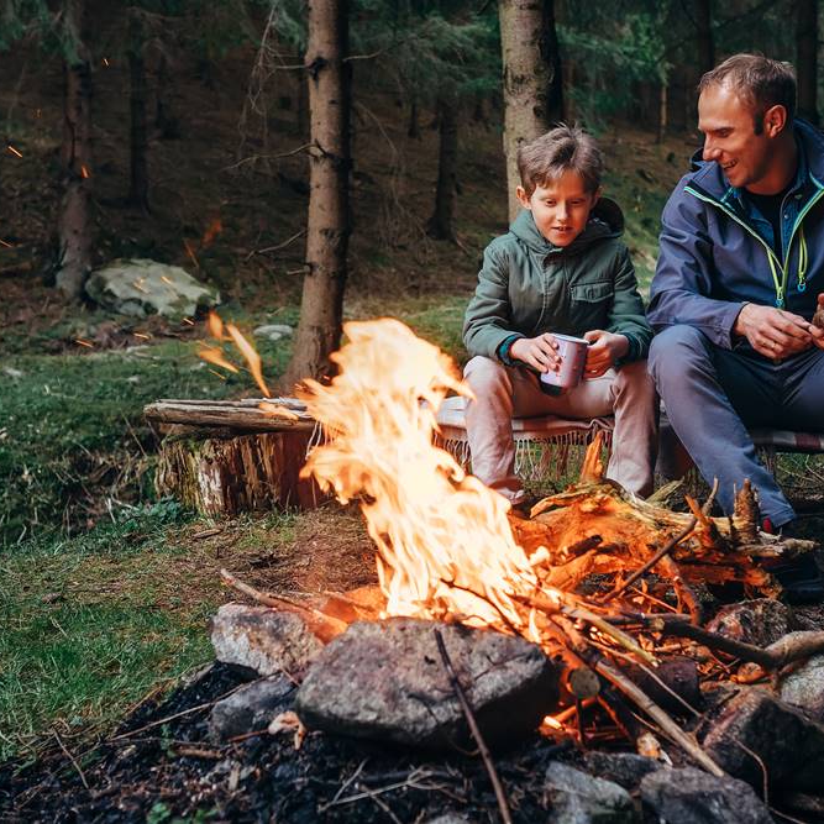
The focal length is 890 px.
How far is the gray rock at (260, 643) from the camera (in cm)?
271.3
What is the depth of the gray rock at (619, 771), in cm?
216.4
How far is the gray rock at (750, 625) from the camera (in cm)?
280.1
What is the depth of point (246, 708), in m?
2.47
